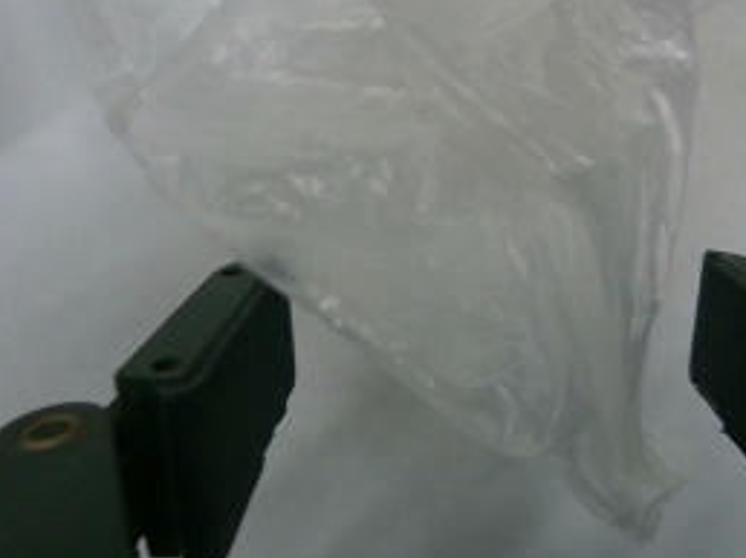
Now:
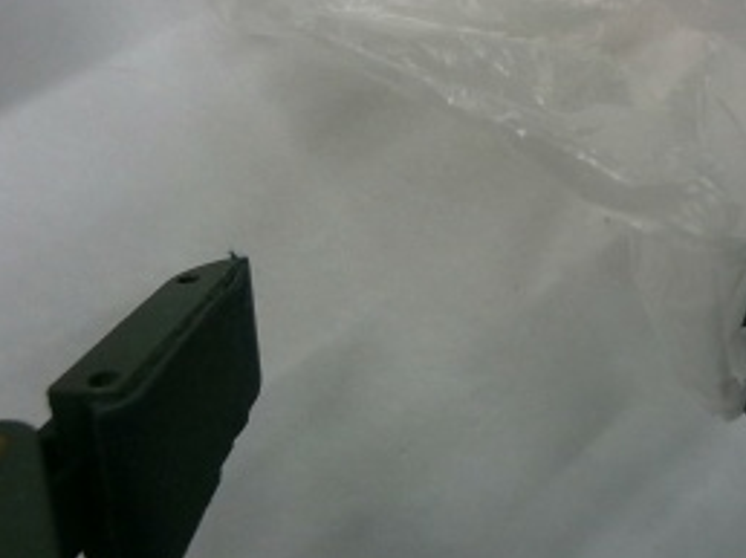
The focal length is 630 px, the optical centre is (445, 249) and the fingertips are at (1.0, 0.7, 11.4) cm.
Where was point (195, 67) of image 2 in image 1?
[102, 148]
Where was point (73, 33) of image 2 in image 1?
out of view
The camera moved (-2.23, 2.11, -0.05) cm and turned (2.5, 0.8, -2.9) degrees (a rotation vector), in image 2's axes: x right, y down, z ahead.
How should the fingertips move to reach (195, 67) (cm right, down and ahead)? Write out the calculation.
Same point in image 1: (102, 148)
Lens distortion: small
With the camera's turn undone = (102, 148) rotated by (-2.5, -0.8, 2.9) degrees = (98, 158)
Shift in x = 98 - 195 = -97 px
Pixels from centre = 98 - 445 = -347 px
Depth = (focal length × move right - pixels from centre × move ahead) / shift = (630 × (-2.23) - (-347) × (-0.05)) / (-97) = (-1404.9 - 17.35) / (-97) = -1422.25 / (-97) = 14.7 cm
Right of the camera = (x - centre x) × depth / focal length = (195 - 445) × 14.7 / 630 = -5.8 cm
Down from the camera = (y - centre y) × depth / focal length = (67 - 249) × 14.7 / 630 = -4.2 cm
From the fingertips = (right, down, depth) - fingertips = (-5.8, -4.2, 14.7) - (1.0, 0.7, 11.4) = (-6.8, -4.9, 3.3) cm
Is that point where the fingertips would close? no
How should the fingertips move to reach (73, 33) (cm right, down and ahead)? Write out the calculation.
Same point in image 1: out of view, so can't triangulate
Estimated depth ≈ 14.9 cm
Right of the camera = (x - centre x) × depth / focal length = (73 - 445) × 14.9 / 630 = -8.8 cm
Down from the camera = (y - centre y) × depth / focal length = (33 - 249) × 14.9 / 630 = -5.1 cm
From the fingertips = (right, down, depth) - fingertips = (-8.8, -5.1, 14.9) - (1.0, 0.7, 11.4) = (-9.8, -5.8, 3.5) cm
Is that point where the fingertips would close? no
